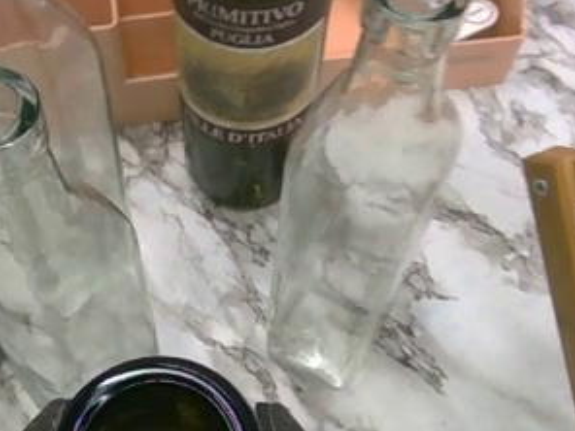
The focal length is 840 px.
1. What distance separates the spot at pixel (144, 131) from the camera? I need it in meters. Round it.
0.54 meters
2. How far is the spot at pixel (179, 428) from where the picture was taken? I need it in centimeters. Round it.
12 centimeters
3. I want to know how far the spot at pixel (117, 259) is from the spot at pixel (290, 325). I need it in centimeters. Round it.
15 centimeters
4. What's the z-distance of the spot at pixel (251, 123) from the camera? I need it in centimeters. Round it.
43 centimeters
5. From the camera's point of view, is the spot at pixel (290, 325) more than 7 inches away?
Yes
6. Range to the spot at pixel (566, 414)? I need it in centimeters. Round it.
46 centimeters
